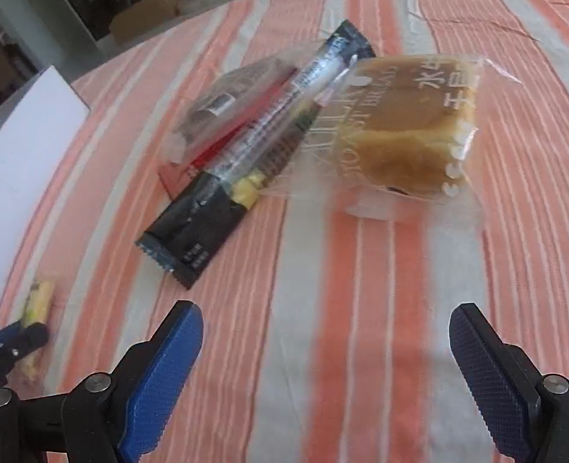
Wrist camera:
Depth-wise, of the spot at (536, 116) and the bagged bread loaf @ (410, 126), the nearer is the bagged bread loaf @ (410, 126).
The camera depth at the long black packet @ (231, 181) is 216 mm.
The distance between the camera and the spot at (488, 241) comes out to 155 mm.
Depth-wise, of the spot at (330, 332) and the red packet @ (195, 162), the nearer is the spot at (330, 332).
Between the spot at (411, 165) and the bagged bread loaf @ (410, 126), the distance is 18 mm.
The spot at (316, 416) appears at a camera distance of 147 mm.
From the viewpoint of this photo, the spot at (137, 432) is 67 mm away.
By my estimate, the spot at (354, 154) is 155 mm from the camera.
